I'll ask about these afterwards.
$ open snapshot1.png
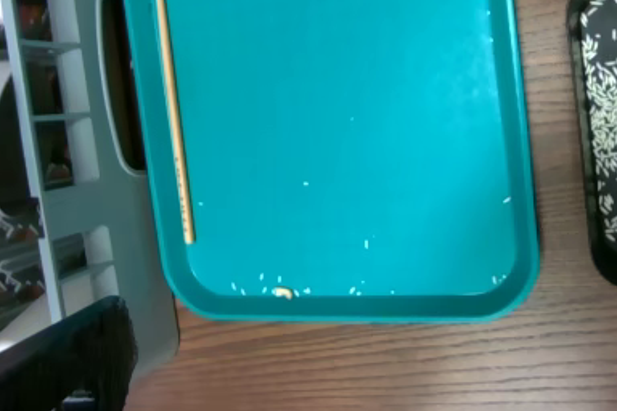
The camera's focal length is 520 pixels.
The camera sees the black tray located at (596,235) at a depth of 33 centimetres.
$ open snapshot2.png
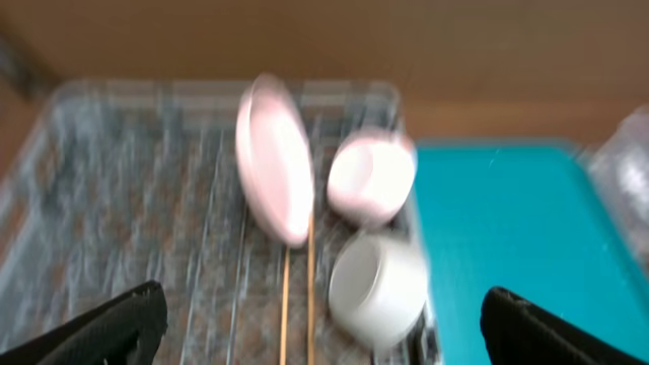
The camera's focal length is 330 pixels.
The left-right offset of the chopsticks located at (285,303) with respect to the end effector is 5 centimetres to the left.
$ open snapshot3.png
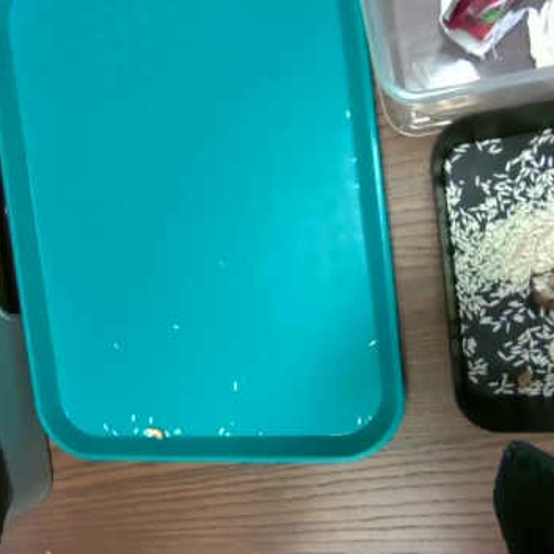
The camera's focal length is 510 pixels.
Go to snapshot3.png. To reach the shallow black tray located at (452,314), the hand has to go right.
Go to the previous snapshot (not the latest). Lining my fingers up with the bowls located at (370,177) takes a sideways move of 5 centimetres to the right.
